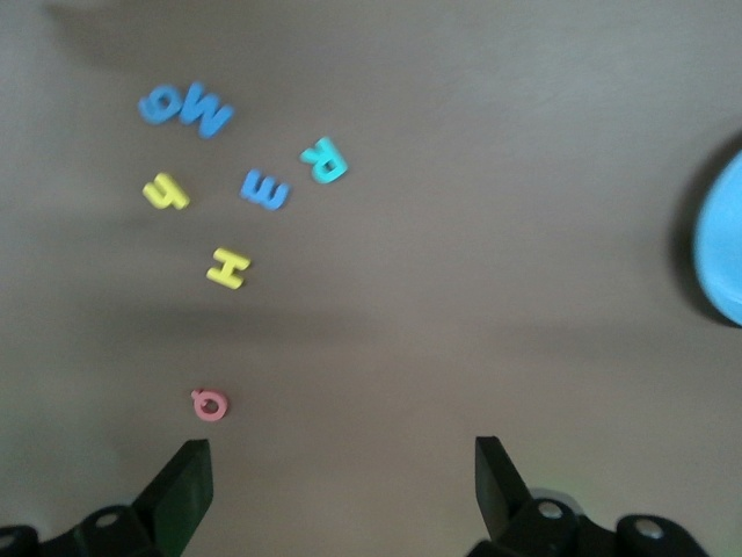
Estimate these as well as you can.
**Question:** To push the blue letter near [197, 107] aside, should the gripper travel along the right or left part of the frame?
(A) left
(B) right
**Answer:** (A)

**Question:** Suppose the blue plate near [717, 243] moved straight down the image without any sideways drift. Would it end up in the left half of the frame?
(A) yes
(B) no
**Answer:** (B)

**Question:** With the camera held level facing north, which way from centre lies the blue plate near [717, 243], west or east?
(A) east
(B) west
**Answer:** (A)

